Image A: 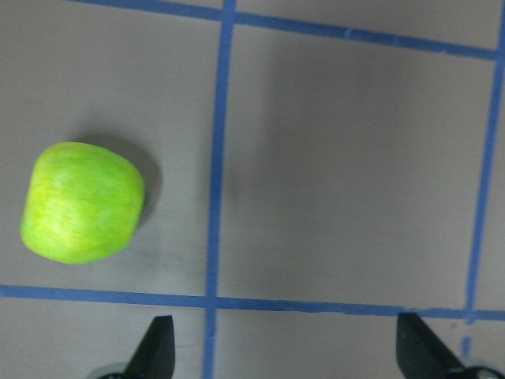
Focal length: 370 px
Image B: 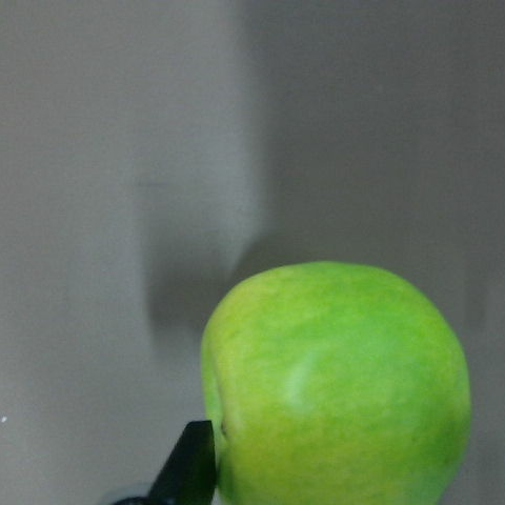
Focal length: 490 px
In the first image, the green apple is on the left.
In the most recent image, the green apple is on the right.
